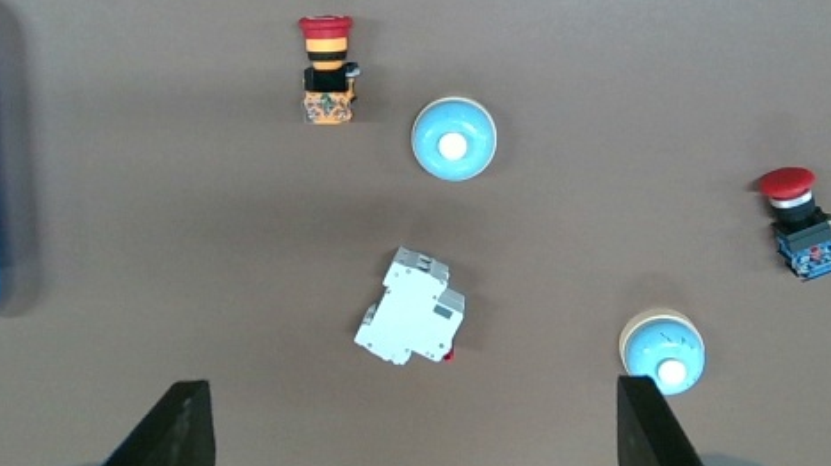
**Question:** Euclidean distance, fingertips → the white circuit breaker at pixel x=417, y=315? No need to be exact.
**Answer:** Approx. 36 cm

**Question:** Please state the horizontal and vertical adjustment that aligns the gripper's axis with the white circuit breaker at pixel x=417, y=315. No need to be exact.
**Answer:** Left: 2 cm and down: 11 cm

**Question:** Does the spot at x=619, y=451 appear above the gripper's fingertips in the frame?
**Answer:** No

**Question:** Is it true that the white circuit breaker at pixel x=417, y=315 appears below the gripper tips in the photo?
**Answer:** No

